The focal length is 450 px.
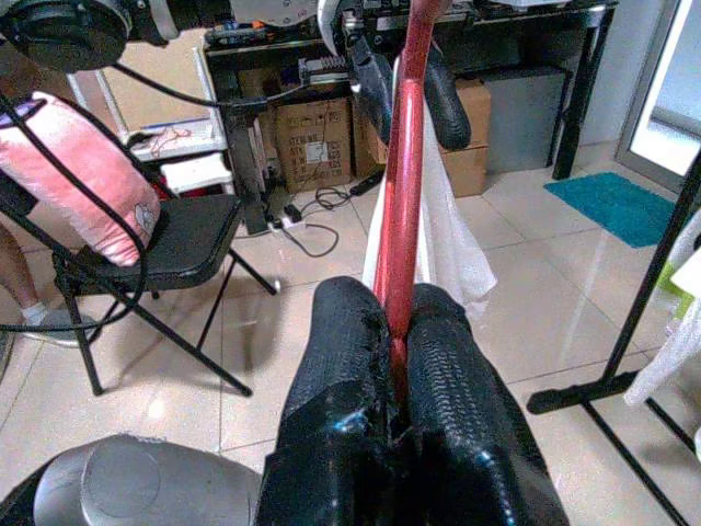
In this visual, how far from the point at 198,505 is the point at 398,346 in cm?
30.0

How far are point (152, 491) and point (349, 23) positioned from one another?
12.35 inches

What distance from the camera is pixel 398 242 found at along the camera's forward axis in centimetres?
8.1

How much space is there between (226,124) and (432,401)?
1606mm

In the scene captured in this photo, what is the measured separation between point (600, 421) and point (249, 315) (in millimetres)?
974

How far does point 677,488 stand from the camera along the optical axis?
0.891 metres

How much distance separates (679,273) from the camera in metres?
0.592

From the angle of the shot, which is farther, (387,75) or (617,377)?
(617,377)

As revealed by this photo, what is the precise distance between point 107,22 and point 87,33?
1.4 centimetres

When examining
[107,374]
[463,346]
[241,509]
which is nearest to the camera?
[463,346]

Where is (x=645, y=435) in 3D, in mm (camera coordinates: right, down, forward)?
(659, 396, 984)

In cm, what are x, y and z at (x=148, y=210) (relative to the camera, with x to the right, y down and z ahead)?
(-45.9, -10.7, 100.5)

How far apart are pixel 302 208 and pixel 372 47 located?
5.431ft

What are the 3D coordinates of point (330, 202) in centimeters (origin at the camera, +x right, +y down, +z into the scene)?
(-8.6, -24.1, 191.9)

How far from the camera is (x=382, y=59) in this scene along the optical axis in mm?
230

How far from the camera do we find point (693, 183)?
2.389ft

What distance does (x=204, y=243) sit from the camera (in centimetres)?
100.8

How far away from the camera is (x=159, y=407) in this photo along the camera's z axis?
1117mm

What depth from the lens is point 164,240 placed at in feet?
3.356

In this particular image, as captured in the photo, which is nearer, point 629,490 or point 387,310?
point 387,310

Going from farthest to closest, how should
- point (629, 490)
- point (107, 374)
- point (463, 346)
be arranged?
point (107, 374) > point (629, 490) > point (463, 346)

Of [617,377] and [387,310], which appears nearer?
[387,310]

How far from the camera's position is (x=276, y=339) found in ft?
4.208
